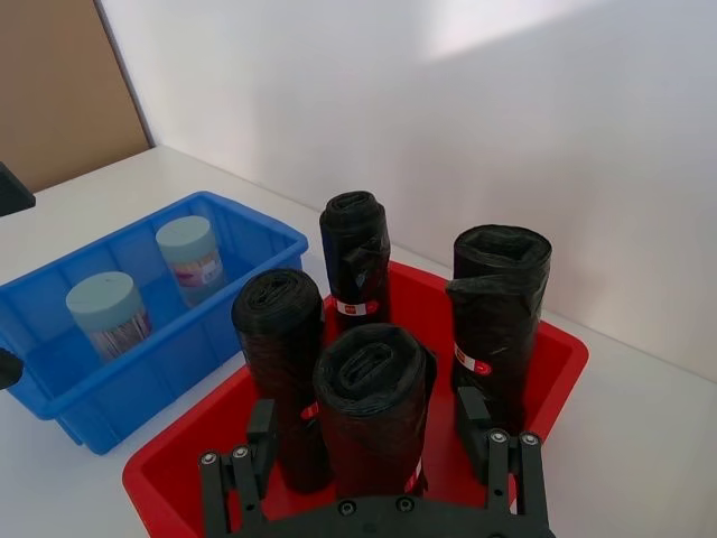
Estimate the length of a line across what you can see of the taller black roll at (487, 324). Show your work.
Actual size ≈ 4.3 cm
Opposite edges: (453, 319), (534, 332)
Apparent size = √((534 − 453)² + (332 − 319)²) = 82 px
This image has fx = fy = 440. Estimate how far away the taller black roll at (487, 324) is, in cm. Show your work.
Distance from the camera = focal length × actual size ÷ apparent size = 440 × 4.3 ÷ 82 = 23.1 cm
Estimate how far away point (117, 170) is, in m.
0.71
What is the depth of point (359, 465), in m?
0.18
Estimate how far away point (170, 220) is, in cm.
46.6
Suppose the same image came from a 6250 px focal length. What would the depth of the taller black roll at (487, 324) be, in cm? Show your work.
Distance from the camera = focal length × actual size ÷ apparent size = 6250 × 4.3 ÷ 82 = 327.7 cm
